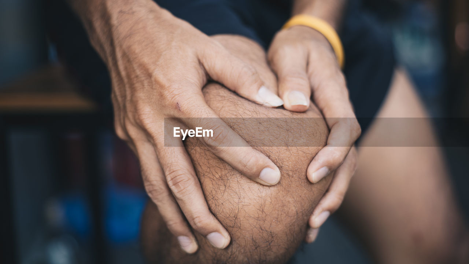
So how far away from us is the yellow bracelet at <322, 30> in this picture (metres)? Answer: 0.37 m
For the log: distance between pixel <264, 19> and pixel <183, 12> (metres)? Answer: 0.12 m
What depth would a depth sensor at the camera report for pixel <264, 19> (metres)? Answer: 0.45 m
